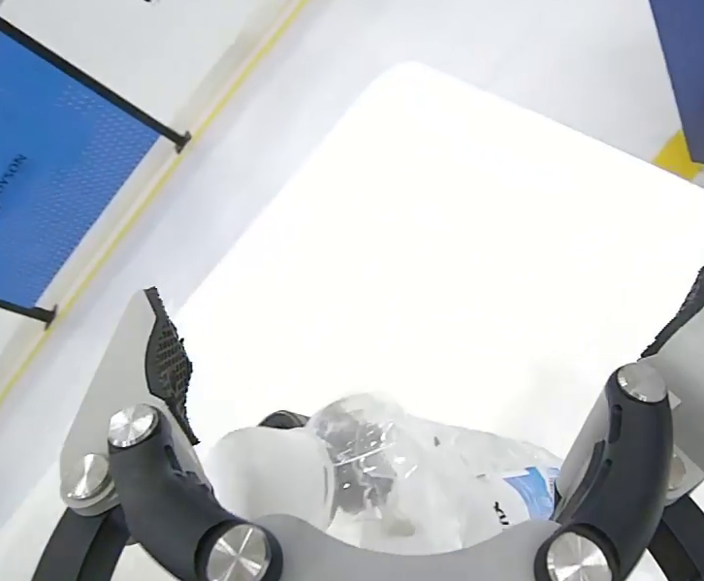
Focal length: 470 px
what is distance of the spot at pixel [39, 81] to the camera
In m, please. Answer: About 2.5m
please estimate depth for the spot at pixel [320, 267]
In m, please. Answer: About 0.4m
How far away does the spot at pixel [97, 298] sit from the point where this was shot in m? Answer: About 2.8m
